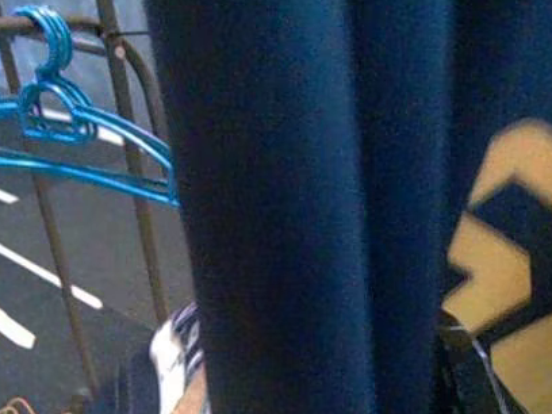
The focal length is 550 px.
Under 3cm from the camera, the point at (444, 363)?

No

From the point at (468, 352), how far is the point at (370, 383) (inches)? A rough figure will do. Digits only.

1

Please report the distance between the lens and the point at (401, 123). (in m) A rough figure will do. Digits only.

0.06

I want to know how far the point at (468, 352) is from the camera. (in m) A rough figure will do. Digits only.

0.08

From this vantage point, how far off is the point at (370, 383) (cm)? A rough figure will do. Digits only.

6

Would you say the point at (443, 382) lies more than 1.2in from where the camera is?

Yes

